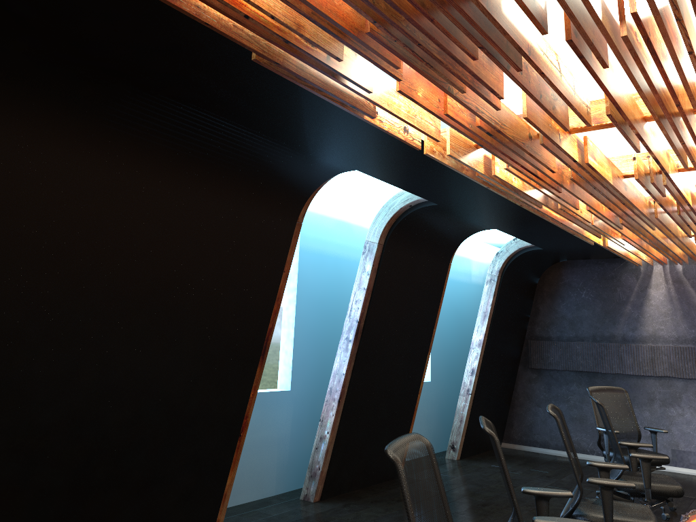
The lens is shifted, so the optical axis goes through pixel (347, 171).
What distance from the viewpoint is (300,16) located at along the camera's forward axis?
8.63ft

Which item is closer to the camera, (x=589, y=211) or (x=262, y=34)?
(x=262, y=34)

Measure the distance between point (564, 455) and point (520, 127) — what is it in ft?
24.6

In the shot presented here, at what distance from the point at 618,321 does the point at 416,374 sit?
3.92 m

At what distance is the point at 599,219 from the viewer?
6537 mm

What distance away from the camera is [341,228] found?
26.0ft

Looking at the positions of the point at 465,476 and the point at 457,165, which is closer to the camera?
the point at 457,165

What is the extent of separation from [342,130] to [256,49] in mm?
1471

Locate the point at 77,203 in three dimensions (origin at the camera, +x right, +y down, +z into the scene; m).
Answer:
(-1.71, 0.20, 3.78)

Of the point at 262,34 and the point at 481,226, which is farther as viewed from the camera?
the point at 481,226

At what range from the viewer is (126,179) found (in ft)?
13.2

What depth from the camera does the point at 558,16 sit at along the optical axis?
359 cm

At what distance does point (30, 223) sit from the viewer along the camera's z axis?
3.57 metres

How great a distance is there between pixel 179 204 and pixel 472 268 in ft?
25.4

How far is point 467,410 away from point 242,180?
591 cm

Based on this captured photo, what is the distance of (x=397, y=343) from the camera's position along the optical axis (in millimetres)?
6963

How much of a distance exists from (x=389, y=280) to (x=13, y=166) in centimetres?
421

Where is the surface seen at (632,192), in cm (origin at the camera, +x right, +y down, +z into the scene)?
(257, 18, 538)

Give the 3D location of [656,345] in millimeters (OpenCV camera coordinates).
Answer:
(4649, 2619, 8971)

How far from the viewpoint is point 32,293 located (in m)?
3.63

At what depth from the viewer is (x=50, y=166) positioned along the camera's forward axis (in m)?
3.62

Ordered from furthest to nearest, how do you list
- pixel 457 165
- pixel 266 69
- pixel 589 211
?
1. pixel 589 211
2. pixel 457 165
3. pixel 266 69

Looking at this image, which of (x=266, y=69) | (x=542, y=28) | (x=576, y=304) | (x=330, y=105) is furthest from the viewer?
(x=576, y=304)
